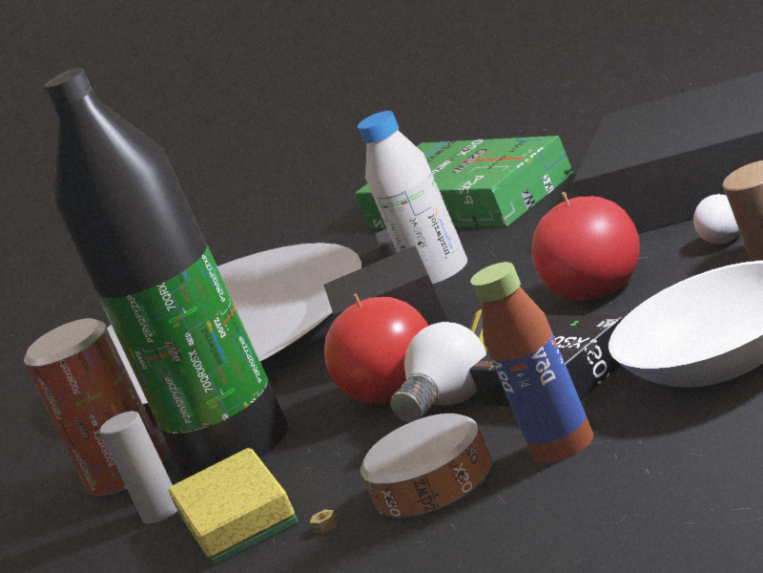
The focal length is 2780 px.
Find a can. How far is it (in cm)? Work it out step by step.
Position in the image: (86, 397)
Endpoints: (55, 427), (134, 389)
Size in pixels = √((134 − 55)² + (427 − 389)²) = 88 px
Real size ≈ 6.5 cm
Distance from the camera = focal length × real size / size in pixels = 2780 × 6.5 / 88 = 205.3 cm
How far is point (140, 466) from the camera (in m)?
1.993
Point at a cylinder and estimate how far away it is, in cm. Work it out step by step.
Position in the image: (139, 466)
Endpoints: (115, 415), (164, 519)
Size in pixels = √((164 − 115)² + (519 − 415)²) = 115 px
Real size ≈ 8.3 cm
Distance from the camera = focal length × real size / size in pixels = 2780 × 8.3 / 115 = 200.6 cm
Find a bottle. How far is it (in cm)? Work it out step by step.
Position in the image: (409, 198)
Endpoints: (372, 114), (442, 279)
Size in pixels = √((442 − 372)² + (279 − 114)²) = 179 px
Real size ≈ 14.3 cm
Distance from the camera = focal length × real size / size in pixels = 2780 × 14.3 / 179 = 222.1 cm
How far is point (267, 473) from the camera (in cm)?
194.5
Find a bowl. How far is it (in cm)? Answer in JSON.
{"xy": [696, 329], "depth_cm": 192.4}
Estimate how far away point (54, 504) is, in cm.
211.7
